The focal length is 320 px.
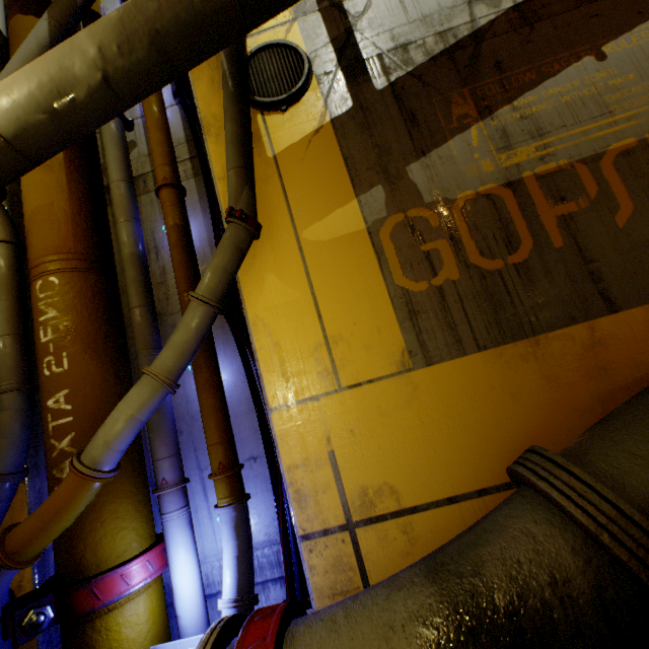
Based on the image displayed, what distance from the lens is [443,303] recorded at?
2.86 metres

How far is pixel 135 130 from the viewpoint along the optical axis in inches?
165

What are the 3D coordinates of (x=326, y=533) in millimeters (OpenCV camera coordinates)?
(12, 1707, 2645)

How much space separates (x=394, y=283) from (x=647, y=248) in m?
2.10

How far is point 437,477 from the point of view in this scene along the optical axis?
2615 millimetres

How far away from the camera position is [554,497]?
148cm

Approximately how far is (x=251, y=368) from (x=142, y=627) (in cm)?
226

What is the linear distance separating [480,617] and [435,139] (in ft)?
11.6

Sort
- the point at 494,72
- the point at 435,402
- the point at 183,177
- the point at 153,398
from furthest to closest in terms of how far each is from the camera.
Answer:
1. the point at 183,177
2. the point at 494,72
3. the point at 435,402
4. the point at 153,398

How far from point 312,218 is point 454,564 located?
2820mm

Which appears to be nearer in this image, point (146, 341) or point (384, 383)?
point (384, 383)

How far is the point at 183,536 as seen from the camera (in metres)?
2.85

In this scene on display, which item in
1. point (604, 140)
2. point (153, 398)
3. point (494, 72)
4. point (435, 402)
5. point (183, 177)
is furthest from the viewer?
point (183, 177)

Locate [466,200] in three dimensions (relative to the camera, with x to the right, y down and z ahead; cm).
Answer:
(132, -115, 300)

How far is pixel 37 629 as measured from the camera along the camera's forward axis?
2291 mm

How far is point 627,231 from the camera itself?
2.77 m

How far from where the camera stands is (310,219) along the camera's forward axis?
3166 mm

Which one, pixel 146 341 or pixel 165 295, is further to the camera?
pixel 165 295

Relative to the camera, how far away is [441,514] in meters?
2.56

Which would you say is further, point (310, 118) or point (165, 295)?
point (165, 295)

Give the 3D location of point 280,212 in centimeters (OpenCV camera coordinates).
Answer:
(-44, -111, 322)

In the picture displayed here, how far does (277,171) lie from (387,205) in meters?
1.18

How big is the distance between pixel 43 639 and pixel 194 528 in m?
1.41
